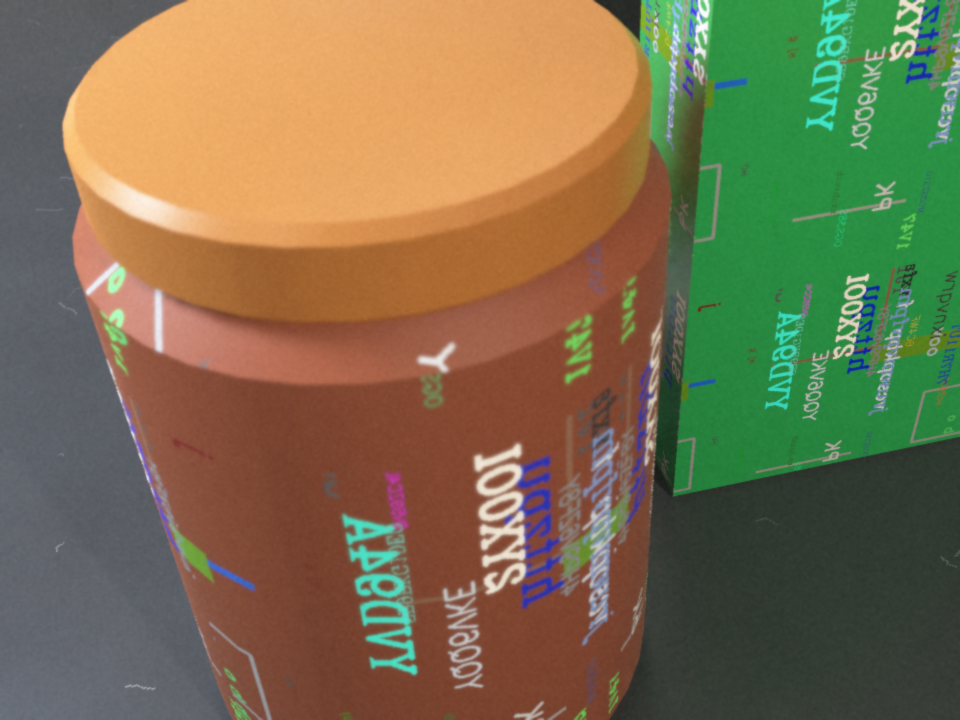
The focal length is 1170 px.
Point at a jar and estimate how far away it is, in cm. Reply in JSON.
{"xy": [387, 342], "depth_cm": 14.4}
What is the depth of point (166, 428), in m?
0.162
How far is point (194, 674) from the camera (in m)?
0.242
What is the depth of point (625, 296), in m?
0.157
